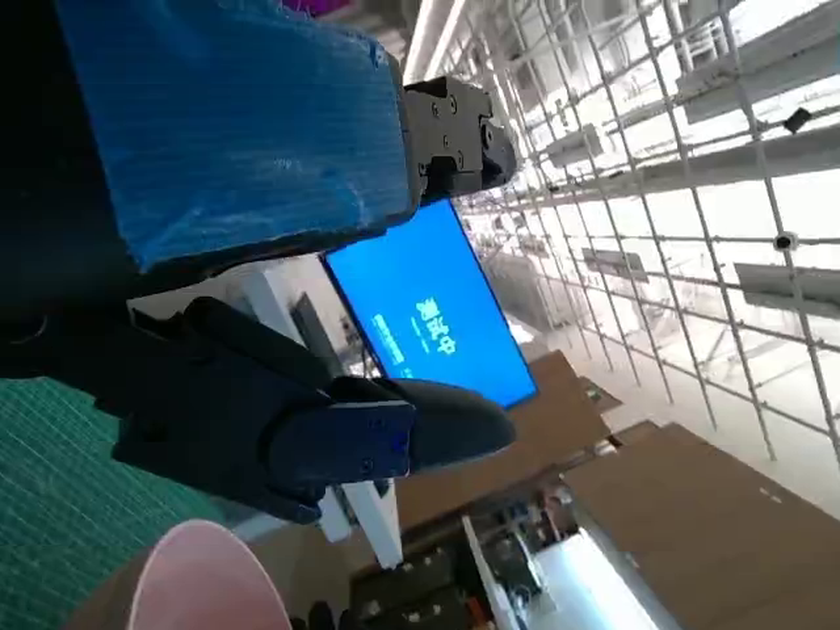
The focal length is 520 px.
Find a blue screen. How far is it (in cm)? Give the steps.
Location: (428, 322)
Endpoints: (373, 352), (492, 294)
Apparent span = sqrt((492 - 373)**2 + (352 - 294)**2) = 132 px
Real span ~ 34.1 cm
Depth = focal length * real span / apparent span = 520 * 34.1 / 132 = 134.3 cm
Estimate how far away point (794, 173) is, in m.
2.420
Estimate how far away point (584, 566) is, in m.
3.158
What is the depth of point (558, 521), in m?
3.504
